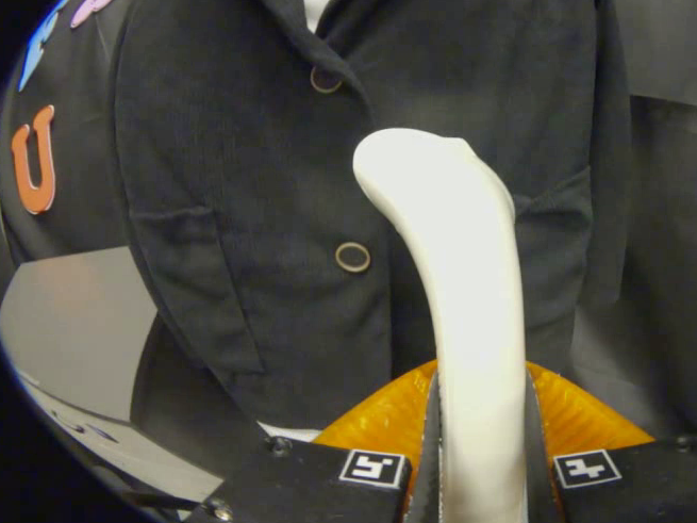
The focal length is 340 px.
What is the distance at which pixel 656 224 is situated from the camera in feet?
1.182

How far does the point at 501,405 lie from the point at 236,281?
192 mm

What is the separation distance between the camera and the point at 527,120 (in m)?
0.176

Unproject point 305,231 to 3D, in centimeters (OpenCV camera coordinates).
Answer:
(-2.8, -2.0, 21.6)

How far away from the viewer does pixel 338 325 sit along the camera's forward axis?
246mm

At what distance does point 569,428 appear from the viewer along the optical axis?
0.247 ft

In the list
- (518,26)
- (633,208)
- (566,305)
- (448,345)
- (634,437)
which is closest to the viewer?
(634,437)

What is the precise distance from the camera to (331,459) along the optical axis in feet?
0.242

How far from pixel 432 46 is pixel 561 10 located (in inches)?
3.98

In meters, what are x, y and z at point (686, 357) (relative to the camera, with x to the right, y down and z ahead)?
(0.545, 0.222, 0.350)

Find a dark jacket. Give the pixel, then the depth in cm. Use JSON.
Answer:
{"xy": [452, 53], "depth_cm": 16.2}

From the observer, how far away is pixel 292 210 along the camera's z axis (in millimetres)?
211

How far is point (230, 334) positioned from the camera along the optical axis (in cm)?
26.1

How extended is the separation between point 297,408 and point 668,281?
1.853 ft

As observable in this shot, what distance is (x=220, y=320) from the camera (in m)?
0.254

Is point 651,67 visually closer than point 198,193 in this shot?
No

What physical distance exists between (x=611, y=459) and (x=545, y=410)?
0.041 metres

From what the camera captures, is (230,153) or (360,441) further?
(230,153)

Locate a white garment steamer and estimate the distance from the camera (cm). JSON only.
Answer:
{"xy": [464, 288], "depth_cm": 11.6}

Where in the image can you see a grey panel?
(78, 325)
